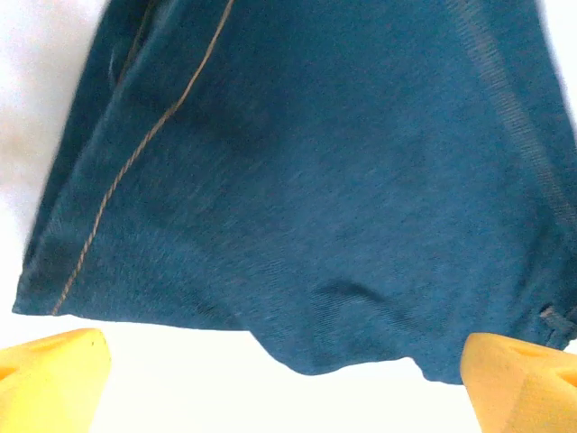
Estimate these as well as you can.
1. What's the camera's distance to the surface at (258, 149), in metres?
0.168 m, roughly.
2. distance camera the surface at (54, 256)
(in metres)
Close to 0.136 m.
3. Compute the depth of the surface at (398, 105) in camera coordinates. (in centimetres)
That's 20.1 cm.
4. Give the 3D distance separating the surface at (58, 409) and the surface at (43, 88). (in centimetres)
Close to 10.5 cm.
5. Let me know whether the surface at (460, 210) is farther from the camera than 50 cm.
No.
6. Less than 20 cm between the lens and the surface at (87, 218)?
Yes.
